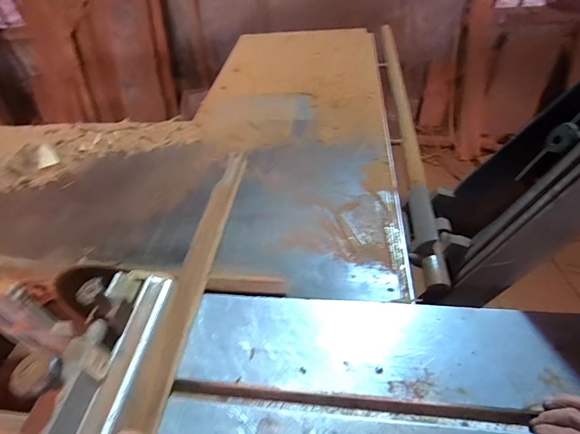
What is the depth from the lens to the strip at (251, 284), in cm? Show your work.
Edges: (207, 283), (286, 286)
True span across the view ≈ 13.5 cm
Span in the image = sqrt((286 - 207)^2 + (286 - 283)^2) = 79 px
Focal length ≈ 350 px
Depth = focal length * true span / span in the image = 350 * 13.5 / 79 = 59.8 cm
